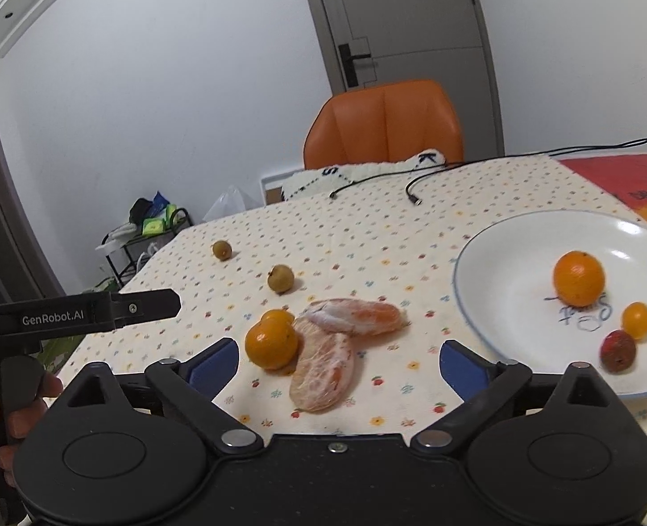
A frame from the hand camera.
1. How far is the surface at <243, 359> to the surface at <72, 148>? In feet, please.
7.9 ft
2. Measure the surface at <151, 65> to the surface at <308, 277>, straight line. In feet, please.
6.2 ft
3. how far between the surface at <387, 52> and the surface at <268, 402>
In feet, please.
5.7 ft
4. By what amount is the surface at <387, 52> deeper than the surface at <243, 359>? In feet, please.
3.9 ft
